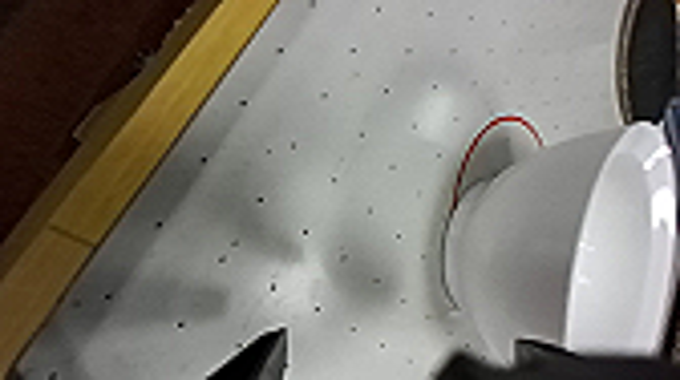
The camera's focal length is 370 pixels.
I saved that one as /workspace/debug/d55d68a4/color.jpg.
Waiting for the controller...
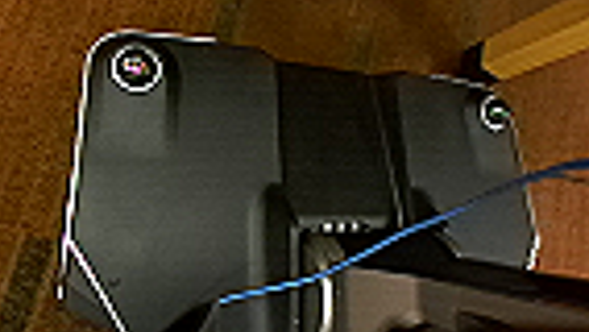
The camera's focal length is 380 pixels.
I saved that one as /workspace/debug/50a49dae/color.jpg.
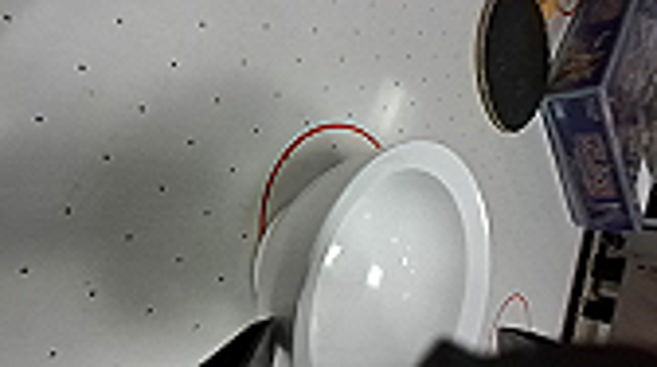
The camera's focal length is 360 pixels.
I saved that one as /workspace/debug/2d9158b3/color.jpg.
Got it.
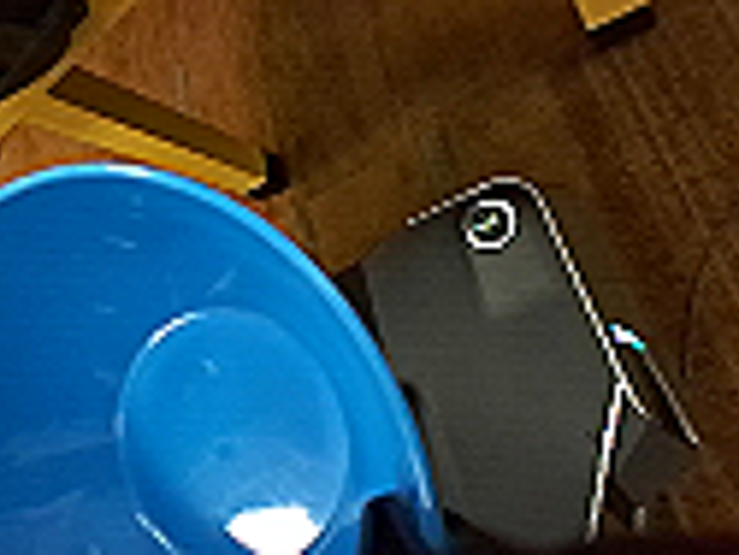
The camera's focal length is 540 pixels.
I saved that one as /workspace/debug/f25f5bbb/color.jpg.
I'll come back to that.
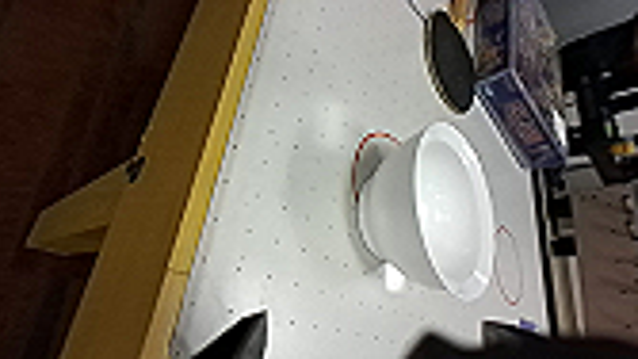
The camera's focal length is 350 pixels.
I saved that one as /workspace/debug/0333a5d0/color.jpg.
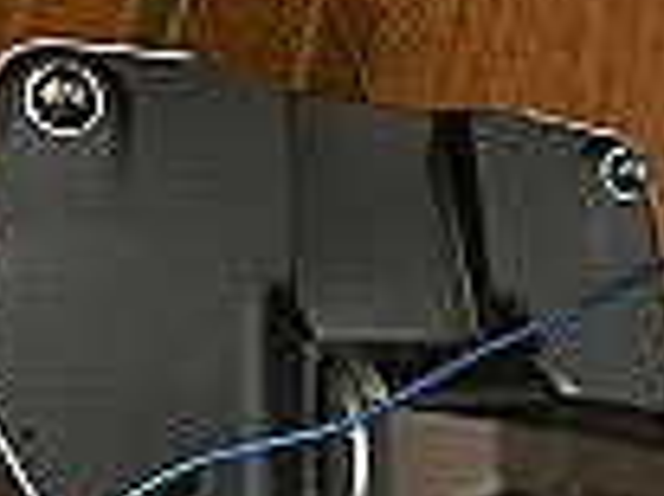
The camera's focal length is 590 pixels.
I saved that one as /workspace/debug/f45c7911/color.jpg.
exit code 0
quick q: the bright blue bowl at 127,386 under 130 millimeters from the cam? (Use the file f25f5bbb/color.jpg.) No
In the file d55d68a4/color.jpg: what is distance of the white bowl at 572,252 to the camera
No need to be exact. 136 millimeters
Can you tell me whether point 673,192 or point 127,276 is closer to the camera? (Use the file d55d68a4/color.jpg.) Point 127,276
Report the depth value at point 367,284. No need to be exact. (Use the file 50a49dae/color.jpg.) 327 millimeters
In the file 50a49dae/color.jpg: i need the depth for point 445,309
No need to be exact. 253 millimeters
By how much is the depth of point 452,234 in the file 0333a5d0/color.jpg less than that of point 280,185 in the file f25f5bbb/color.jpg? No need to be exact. 813 millimeters
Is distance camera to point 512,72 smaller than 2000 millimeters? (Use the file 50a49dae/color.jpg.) Yes
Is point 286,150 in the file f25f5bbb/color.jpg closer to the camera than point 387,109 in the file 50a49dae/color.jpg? No
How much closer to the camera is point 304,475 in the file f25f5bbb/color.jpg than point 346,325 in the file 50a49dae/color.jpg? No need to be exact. 175 millimeters
